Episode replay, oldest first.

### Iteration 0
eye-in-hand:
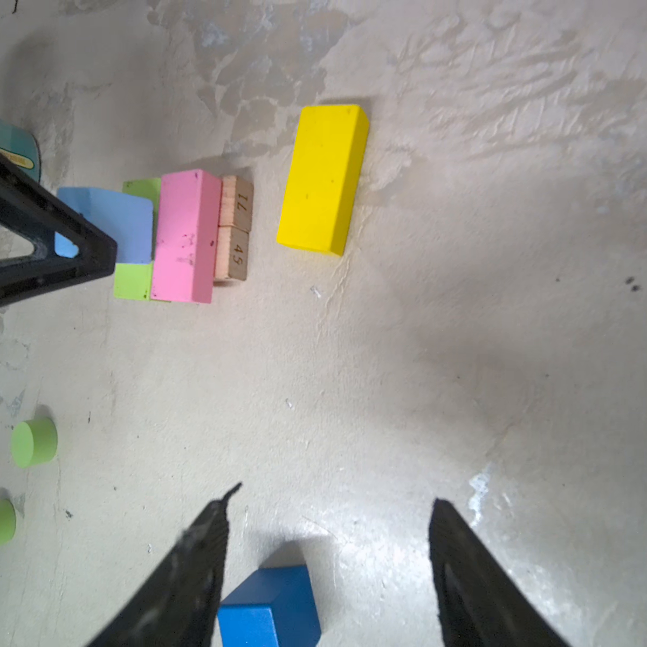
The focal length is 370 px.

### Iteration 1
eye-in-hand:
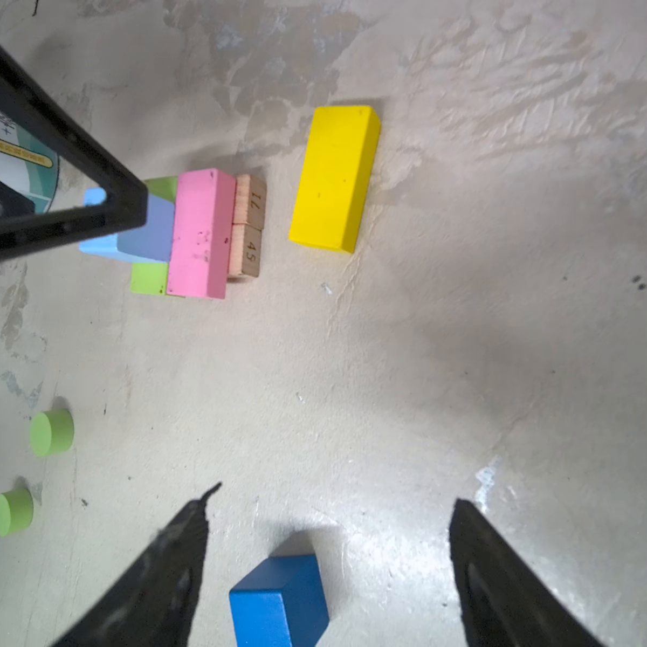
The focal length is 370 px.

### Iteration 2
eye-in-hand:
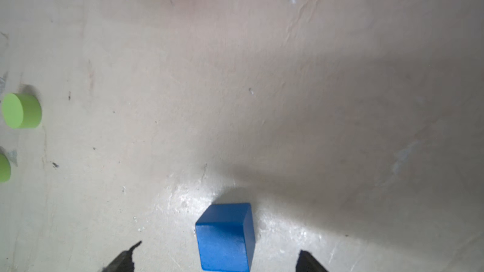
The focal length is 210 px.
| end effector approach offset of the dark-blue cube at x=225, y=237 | 2.3 cm |
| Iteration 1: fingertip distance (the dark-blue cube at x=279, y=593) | 8.3 cm |
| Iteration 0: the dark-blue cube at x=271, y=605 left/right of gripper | Left |
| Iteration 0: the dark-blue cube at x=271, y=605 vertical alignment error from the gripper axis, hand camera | Down: 7.4 cm |
